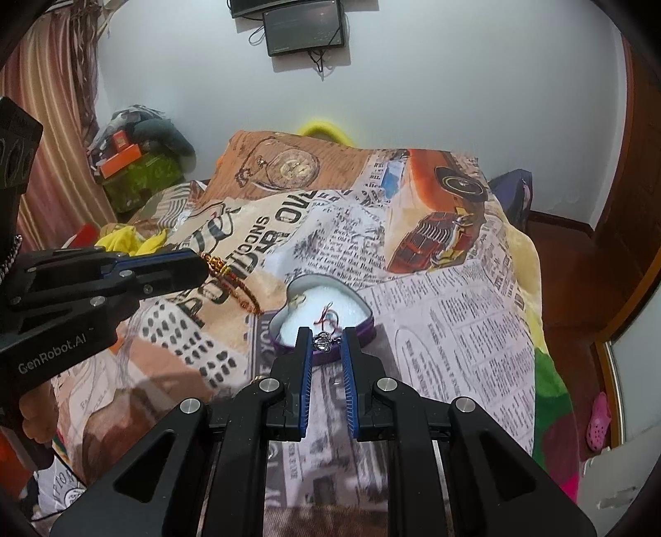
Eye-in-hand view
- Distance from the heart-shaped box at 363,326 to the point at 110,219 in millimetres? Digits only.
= 1910
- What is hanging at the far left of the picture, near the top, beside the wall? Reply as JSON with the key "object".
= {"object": "curtain"}
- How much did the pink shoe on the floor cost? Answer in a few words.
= Can't tell from the photo.
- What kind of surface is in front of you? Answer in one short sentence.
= It is a bed covered with a newspaper-print sheet.
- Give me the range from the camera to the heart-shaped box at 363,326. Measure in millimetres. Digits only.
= 228
